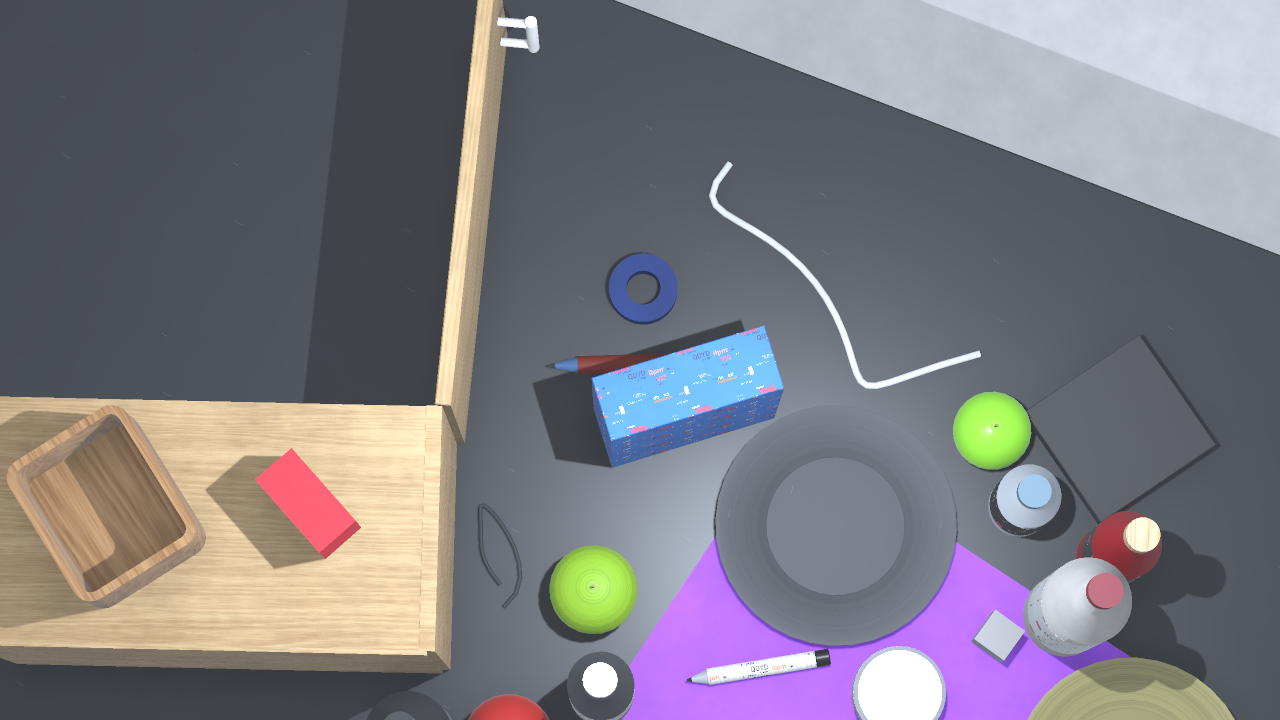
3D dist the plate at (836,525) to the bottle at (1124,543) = 32 cm
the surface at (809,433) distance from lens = 343 cm
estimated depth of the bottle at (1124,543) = 322 cm
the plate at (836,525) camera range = 342 cm
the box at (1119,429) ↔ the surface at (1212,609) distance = 19 cm
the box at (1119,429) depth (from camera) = 342 cm
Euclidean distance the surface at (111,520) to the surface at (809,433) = 68 cm
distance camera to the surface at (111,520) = 314 cm
